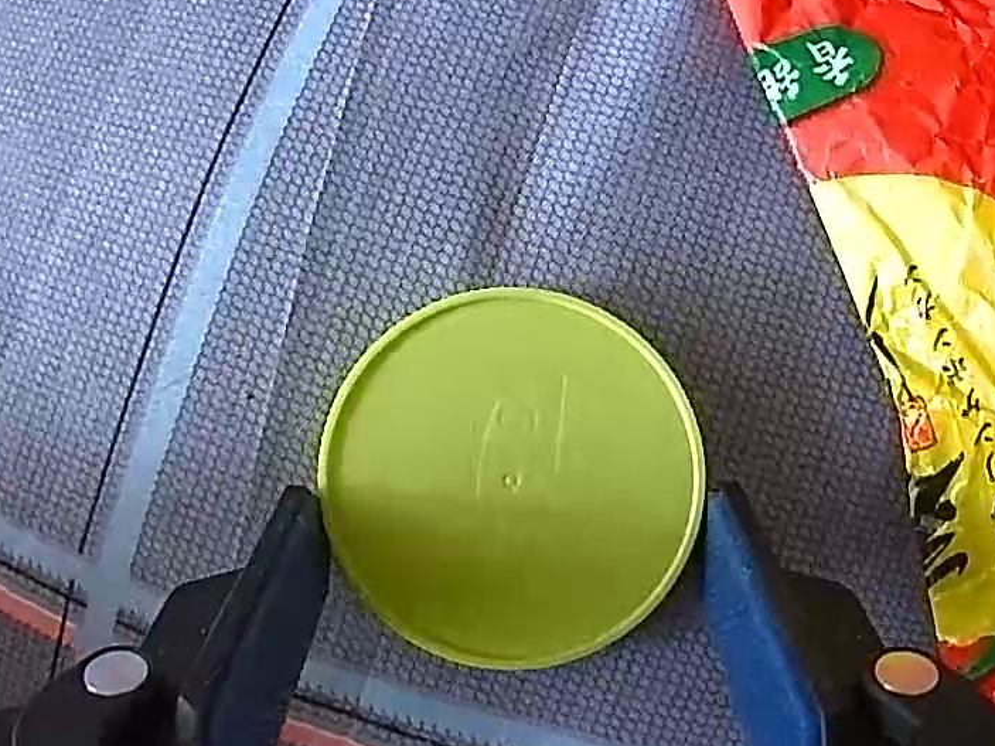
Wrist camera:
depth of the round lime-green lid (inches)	5
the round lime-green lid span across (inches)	2
